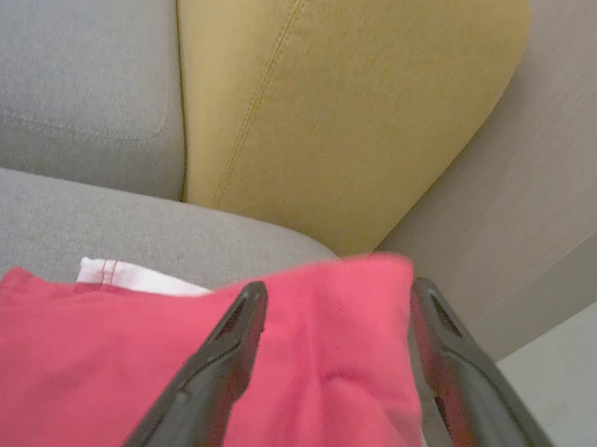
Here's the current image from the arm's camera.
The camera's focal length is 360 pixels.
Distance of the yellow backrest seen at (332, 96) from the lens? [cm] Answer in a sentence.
By my estimate, the yellow backrest seen at (332, 96) is 36.8 centimetres from the camera.
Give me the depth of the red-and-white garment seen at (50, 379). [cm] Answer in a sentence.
The camera's distance to the red-and-white garment seen at (50, 379) comes out to 15.1 centimetres.
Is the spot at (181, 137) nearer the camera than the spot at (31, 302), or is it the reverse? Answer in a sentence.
Between the spot at (181, 137) and the spot at (31, 302), the one more in the foreground is the spot at (31, 302).
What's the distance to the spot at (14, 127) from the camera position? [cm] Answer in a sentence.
The distance from the camera to the spot at (14, 127) is 37.5 centimetres.
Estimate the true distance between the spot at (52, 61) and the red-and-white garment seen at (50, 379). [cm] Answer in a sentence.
The segment joining the spot at (52, 61) and the red-and-white garment seen at (50, 379) has a length of 41.3 centimetres.
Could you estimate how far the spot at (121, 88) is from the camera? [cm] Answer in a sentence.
The picture puts the spot at (121, 88) at a depth of 47.5 centimetres.
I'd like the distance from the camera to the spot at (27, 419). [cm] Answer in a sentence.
The spot at (27, 419) has a depth from the camera of 14.1 centimetres.
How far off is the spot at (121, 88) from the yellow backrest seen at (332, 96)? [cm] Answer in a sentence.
The segment joining the yellow backrest seen at (332, 96) and the spot at (121, 88) has a length of 27.5 centimetres.
